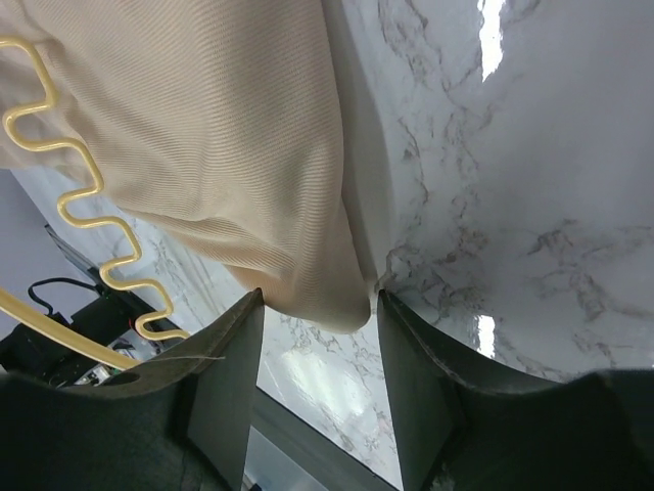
real distance the wavy bar at column 95, row 174 to pixel column 576, row 52:
22.3 cm.
3D distance between pixel column 650, row 308 and pixel column 288, row 246:
9.9 cm.
camera proximity pixel column 106, row 351 vs pixel column 650, row 308:
Pixel column 650, row 308.
farther of pixel column 288, row 246 and the wavy bar at column 95, row 174:
The wavy bar at column 95, row 174.
pixel column 370, row 415 depth (from camera):
22.6 cm.
pixel column 106, row 351 to pixel column 330, row 430 dist:
17.0 cm.
pixel column 576, row 52/pixel column 330, row 430 farther from lens:
Pixel column 330, row 430.
distance from camera to pixel column 234, row 439:
10.2 cm.
